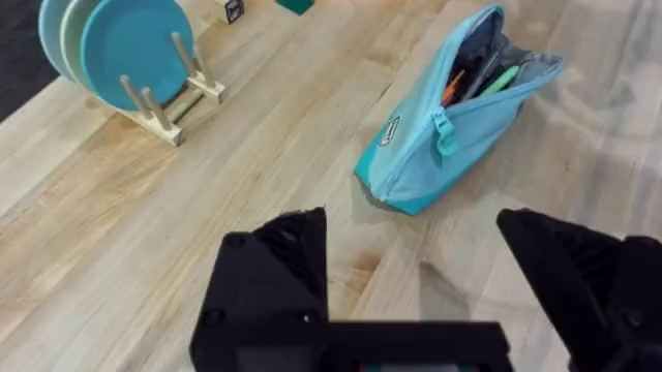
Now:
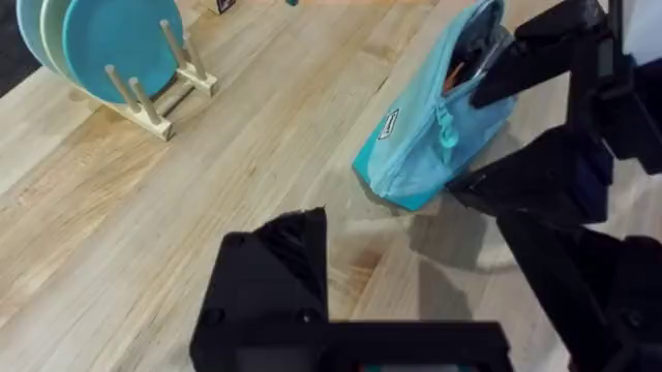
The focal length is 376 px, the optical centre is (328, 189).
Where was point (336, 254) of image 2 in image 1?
[337, 257]
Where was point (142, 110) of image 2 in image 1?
[154, 117]
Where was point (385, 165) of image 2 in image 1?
[385, 171]
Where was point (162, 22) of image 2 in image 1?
[174, 34]
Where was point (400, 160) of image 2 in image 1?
[400, 166]
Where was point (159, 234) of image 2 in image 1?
[169, 235]
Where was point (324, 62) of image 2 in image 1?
[328, 70]
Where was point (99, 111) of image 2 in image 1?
[114, 118]
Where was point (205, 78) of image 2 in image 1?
[214, 86]
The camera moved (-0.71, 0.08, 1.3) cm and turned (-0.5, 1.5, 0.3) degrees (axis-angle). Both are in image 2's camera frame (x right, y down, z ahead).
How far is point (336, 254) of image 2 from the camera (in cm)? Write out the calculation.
Match in image 1: (337, 257)
Lens distortion: small
Corrected for the turn = (337, 257) rotated by (0.5, -1.5, -0.3) degrees = (327, 254)
Disparity in x = 327 - 336 = -9 px, too small to triangulate
Estimated depth ≈ 33.5 cm
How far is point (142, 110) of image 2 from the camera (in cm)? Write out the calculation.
Match in image 1: (154, 117)
Lens distortion: small
Corrected for the turn = (154, 117) rotated by (0.5, -1.5, -0.3) degrees = (141, 114)
Disparity in y = 114 - 110 = 4 px, too small to triangulate
Estimated depth ≈ 36.3 cm
